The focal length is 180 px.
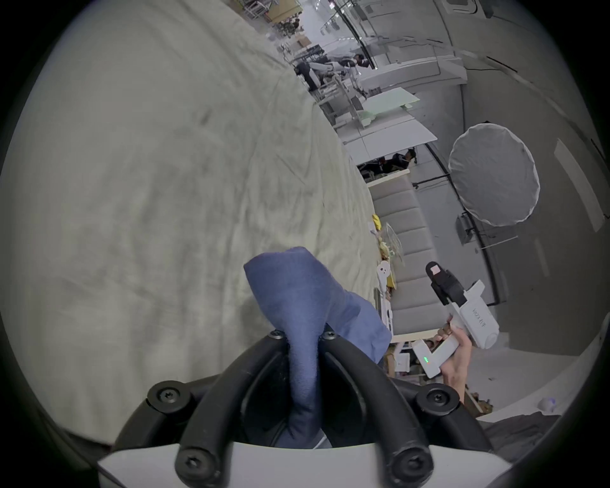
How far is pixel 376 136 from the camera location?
113.56 inches

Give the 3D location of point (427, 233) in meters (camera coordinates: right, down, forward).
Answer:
(0.780, -0.070, 0.991)

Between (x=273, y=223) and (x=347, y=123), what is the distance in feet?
15.045

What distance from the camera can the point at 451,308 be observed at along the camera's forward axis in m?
0.276

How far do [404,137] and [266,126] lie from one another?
3.260 meters

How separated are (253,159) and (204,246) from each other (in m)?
0.144

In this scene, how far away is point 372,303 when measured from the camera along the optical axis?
2.001 feet

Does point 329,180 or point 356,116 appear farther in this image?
point 356,116

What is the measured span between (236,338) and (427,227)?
1.228 m

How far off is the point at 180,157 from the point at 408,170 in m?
1.520

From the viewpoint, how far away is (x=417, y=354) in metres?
0.278

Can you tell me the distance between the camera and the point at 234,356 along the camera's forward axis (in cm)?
13.3

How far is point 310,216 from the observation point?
0.330 meters

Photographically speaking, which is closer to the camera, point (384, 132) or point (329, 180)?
point (329, 180)

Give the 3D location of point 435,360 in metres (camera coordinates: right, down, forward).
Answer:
(0.262, 0.233, 0.254)

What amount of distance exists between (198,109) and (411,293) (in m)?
1.165

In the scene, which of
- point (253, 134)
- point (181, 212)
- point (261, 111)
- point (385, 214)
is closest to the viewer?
point (181, 212)

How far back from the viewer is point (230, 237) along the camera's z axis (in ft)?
0.545

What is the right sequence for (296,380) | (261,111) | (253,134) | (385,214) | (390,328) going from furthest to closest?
(385,214), (390,328), (261,111), (253,134), (296,380)

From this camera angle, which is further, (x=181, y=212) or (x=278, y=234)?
(x=278, y=234)

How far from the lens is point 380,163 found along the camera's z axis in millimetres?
3603

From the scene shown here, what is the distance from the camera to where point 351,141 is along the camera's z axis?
3.221 meters

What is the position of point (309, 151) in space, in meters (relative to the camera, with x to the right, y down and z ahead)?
(0.012, -0.239, 0.424)
